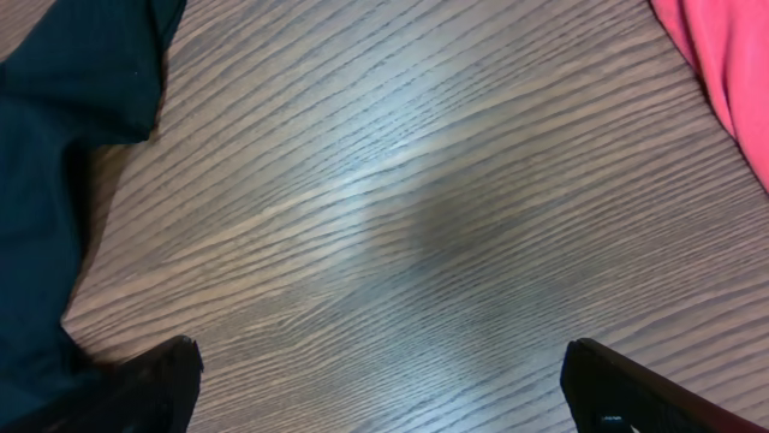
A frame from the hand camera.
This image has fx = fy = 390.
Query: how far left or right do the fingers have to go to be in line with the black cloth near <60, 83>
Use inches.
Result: 8.6 inches left or so.
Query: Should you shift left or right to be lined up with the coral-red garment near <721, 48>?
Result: The coral-red garment near <721, 48>? right.
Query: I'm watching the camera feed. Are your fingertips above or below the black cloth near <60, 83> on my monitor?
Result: The fingertips appear below the black cloth near <60, 83> in the image.
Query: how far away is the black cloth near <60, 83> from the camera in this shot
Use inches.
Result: Approximately 10.3 inches.
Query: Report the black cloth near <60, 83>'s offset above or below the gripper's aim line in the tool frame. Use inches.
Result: 1.7 inches up in the tool frame.
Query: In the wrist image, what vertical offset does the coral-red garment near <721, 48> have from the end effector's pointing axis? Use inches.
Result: 2.6 inches up relative to the gripper axis.
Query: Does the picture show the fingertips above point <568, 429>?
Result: Yes.
